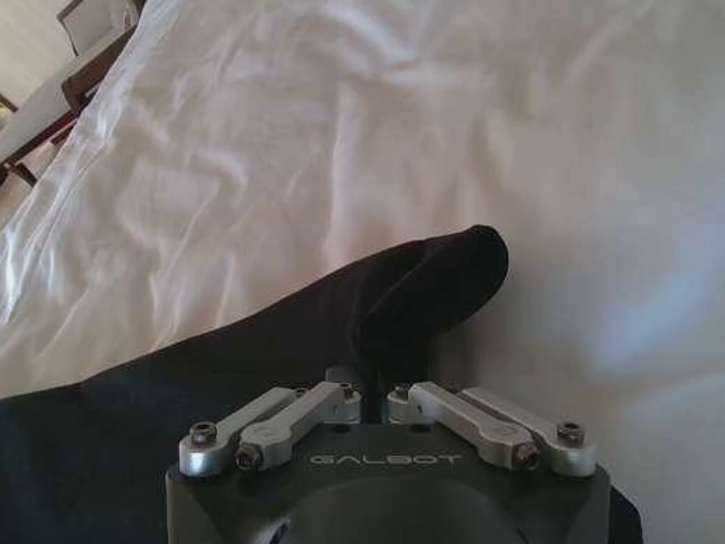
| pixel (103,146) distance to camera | 76.8 cm |
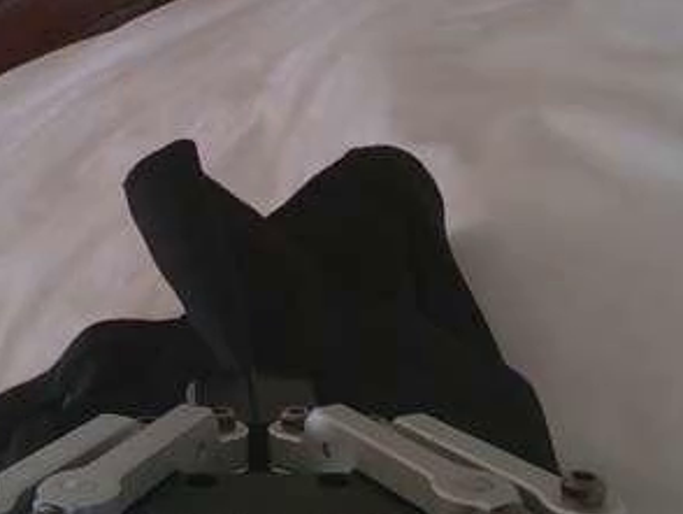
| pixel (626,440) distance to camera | 26.4 cm |
